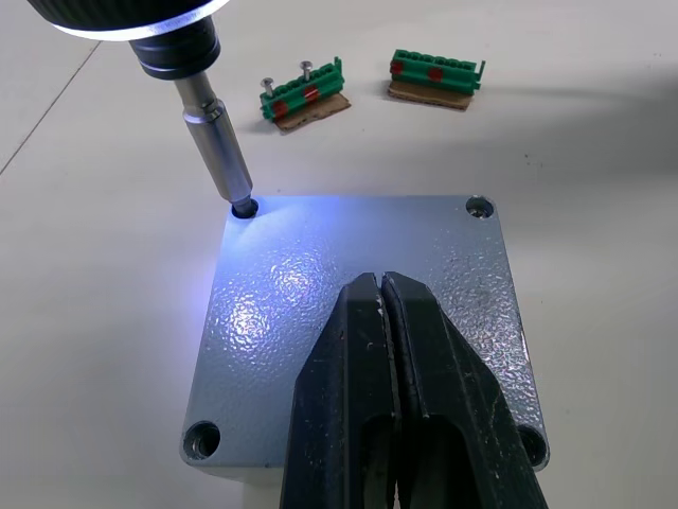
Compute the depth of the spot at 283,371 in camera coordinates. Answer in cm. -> Roughly 9.6cm.
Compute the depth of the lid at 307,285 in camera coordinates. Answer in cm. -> Roughly 10.8cm.
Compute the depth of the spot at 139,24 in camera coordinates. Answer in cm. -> Roughly 6.9cm.
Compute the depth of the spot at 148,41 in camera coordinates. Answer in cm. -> Roughly 7.7cm.
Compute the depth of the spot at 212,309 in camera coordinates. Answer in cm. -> Roughly 10.7cm.
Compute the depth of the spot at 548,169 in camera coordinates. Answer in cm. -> Roughly 20.3cm.
